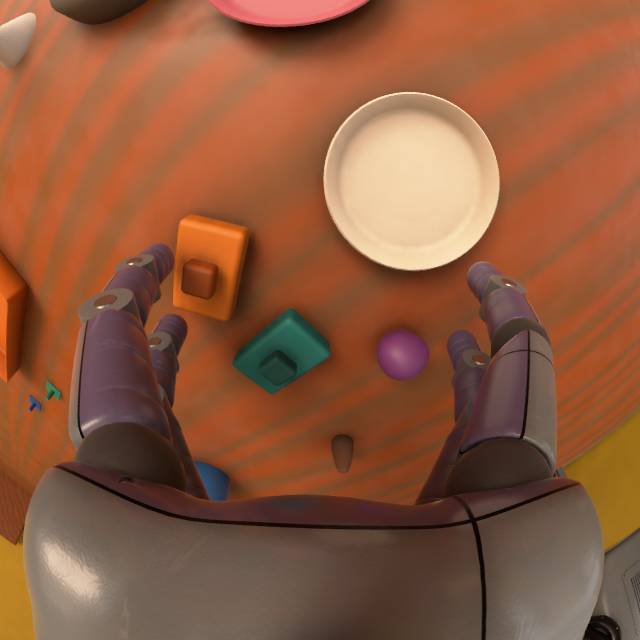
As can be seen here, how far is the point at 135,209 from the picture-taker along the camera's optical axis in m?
0.157

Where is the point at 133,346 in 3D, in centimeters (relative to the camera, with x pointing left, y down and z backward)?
(4.8, 0.7, -6.4)

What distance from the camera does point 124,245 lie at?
0.559 ft

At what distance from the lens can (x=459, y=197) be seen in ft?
0.480

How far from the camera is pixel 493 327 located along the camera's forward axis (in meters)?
0.095

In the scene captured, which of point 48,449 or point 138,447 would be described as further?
point 48,449

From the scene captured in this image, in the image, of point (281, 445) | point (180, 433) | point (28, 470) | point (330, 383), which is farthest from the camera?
point (28, 470)

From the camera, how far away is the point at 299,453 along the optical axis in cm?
29.0

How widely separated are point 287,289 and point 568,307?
0.239m

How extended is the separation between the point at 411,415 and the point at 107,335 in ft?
0.835

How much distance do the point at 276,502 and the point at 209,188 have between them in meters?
0.169

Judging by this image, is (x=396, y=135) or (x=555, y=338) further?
(x=555, y=338)

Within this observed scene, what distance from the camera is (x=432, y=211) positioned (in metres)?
0.152

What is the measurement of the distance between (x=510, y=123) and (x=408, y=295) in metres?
0.137

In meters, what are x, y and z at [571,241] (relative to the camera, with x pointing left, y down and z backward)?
(-0.194, -0.060, -0.160)

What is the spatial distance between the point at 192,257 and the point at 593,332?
1.179 feet

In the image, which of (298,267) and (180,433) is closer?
(180,433)

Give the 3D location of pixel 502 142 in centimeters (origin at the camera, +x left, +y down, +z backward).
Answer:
(-11.2, -10.9, -13.1)

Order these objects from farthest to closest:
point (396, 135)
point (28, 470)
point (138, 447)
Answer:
1. point (28, 470)
2. point (396, 135)
3. point (138, 447)

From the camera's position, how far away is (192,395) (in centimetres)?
24.6

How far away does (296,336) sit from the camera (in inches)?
7.34

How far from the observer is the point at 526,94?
4.36 inches

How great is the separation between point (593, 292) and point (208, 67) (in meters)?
0.340
